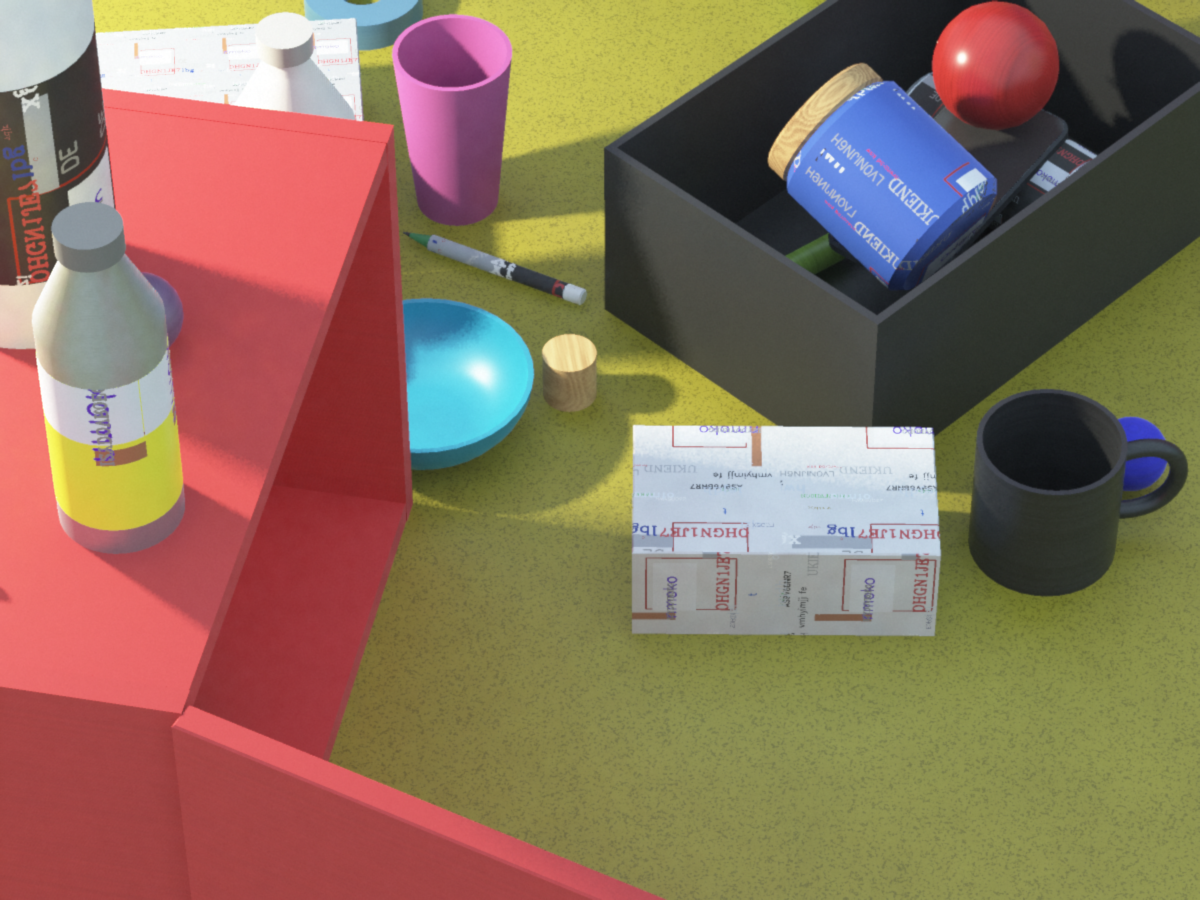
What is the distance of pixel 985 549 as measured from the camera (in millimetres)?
2186

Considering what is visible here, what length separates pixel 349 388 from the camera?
216.4 centimetres

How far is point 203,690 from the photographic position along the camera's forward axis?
2123 millimetres

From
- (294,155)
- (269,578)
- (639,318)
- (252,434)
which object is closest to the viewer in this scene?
(252,434)

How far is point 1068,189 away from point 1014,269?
52 mm

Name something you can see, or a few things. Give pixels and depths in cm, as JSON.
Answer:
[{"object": "box", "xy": [784, 531], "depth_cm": 213.4}, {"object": "pen", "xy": [501, 267], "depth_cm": 235.7}]

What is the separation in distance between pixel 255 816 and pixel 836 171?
0.60 meters

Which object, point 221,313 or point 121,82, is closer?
point 221,313

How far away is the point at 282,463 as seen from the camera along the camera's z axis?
2214mm

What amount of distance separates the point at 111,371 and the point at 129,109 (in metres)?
0.32

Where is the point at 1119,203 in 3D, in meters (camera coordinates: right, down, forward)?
(0.286, -0.136, 2.290)

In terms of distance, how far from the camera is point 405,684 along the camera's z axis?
7.033 ft

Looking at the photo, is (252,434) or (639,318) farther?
(639,318)

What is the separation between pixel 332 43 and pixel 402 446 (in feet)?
1.10

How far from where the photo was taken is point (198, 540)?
6.064 ft

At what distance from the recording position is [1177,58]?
7.673ft

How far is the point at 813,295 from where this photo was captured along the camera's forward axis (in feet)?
7.18

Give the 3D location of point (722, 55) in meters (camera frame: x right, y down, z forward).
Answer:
(0.074, -0.237, 2.502)
